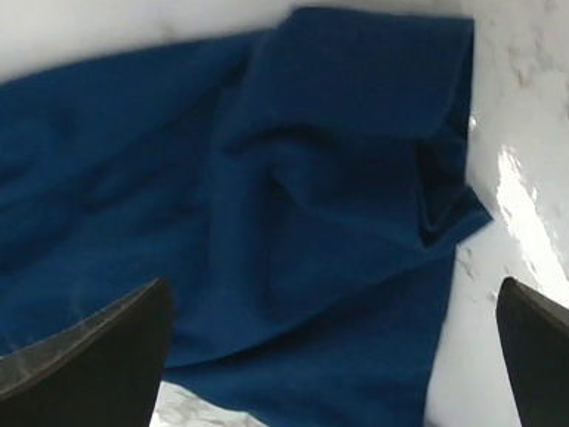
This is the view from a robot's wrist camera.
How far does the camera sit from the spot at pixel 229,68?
~24 cm

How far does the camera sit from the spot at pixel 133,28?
~27 cm

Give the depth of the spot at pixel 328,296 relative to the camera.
~26 cm

